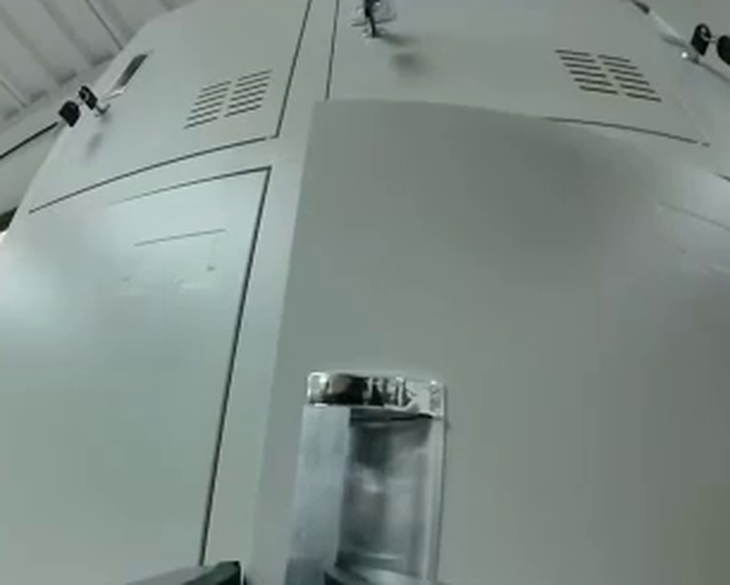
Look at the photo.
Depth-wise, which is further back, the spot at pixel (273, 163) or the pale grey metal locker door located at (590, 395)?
The spot at pixel (273, 163).
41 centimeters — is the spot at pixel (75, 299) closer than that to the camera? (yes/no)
Yes.
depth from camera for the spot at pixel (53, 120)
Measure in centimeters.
About 142.7 centimeters.
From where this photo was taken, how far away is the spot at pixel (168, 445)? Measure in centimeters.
About 13.9 centimeters.
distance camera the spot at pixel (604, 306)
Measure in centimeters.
About 14.4 centimeters.
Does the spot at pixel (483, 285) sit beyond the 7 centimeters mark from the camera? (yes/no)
Yes.
